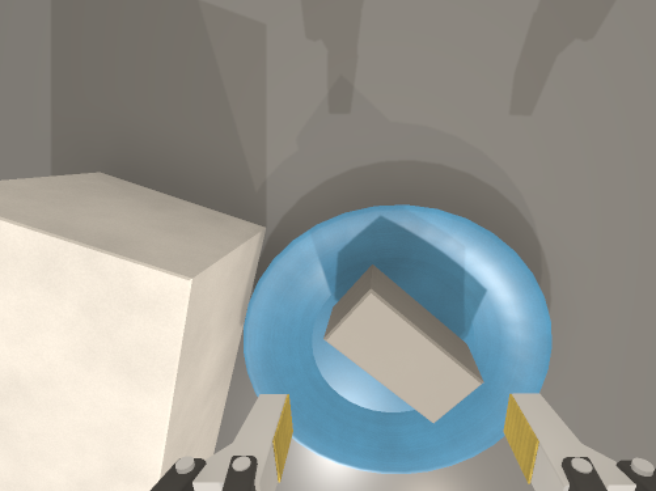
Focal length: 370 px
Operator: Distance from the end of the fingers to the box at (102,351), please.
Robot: around 4.5 inches
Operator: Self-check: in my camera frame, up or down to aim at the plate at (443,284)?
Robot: up
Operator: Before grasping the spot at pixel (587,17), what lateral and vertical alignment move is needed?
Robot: right 3.5 inches, up 5.5 inches
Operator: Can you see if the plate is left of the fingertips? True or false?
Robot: false
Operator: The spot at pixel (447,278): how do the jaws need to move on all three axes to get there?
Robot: right 1.4 inches, up 0.6 inches, forward 3.9 inches
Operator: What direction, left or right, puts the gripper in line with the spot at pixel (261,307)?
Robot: left
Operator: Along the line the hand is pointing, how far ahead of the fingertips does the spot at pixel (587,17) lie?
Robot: around 4.1 inches
